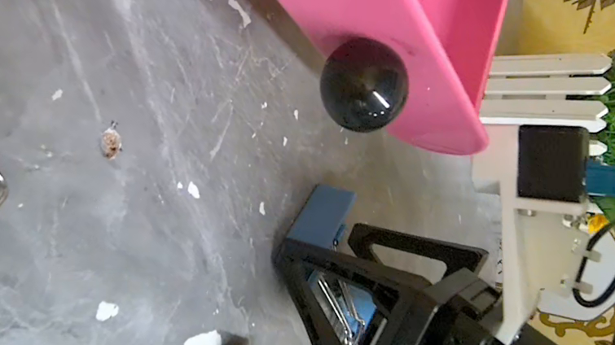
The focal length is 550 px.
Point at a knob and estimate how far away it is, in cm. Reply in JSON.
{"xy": [362, 72], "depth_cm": 18.1}
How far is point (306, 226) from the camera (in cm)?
30.3
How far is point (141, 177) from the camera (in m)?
0.219
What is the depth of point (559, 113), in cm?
57.3
